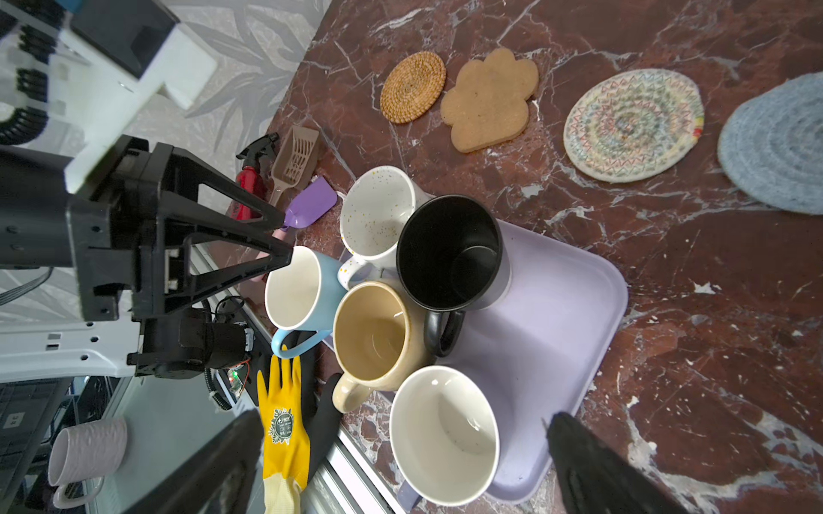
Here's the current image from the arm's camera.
> What 3D move, in the hand's own frame, puts the fingertips on the white cup located at 444,436?
[a] 4.5 cm to the right, then 18.4 cm down, then 11.8 cm forward
[b] 4.5 cm to the right, then 18.4 cm up, then 11.8 cm forward
[c] 4.5 cm to the left, then 18.4 cm up, then 11.8 cm forward
[d] 4.5 cm to the left, then 18.4 cm down, then 11.8 cm forward
[a] 4.5 cm to the right, then 18.4 cm down, then 11.8 cm forward
> Check whether the end effector's approach axis comes within 5 cm of the black cup located at 452,259.
[a] No
[b] Yes
[a] No
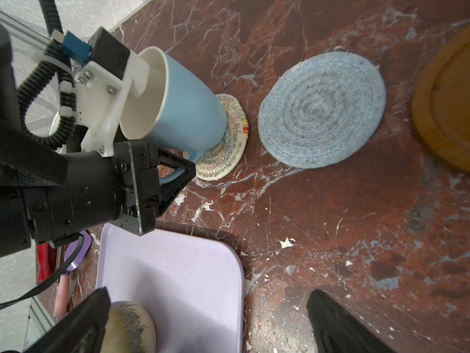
> What 3D move, in the hand's own frame, puts the fingertips on the light blue mug?
[a] 2.2 cm to the right, then 5.4 cm up, then 12.8 cm forward
[b] 2.2 cm to the right, then 5.4 cm down, then 12.8 cm forward
[c] 2.2 cm to the left, then 5.4 cm up, then 12.8 cm forward
[d] 2.2 cm to the left, then 5.4 cm down, then 12.8 cm forward
[c] 2.2 cm to the left, then 5.4 cm up, then 12.8 cm forward
